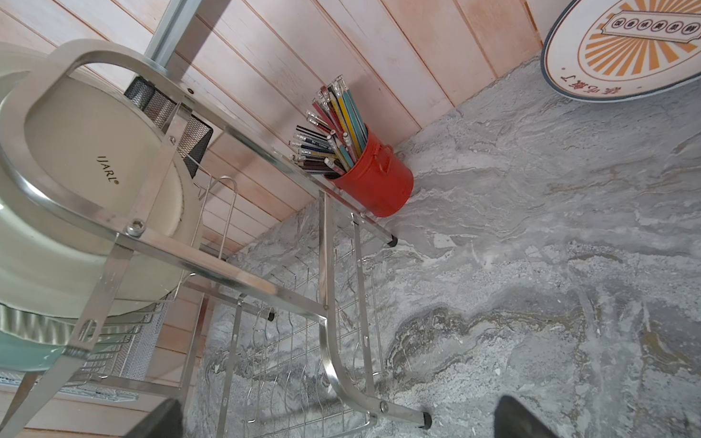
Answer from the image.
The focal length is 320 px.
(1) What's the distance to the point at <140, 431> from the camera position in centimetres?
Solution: 7.2 cm
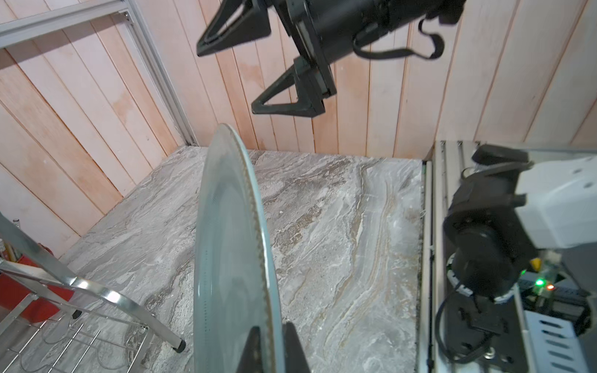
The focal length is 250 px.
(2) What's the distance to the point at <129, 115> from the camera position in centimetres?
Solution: 65.7 cm
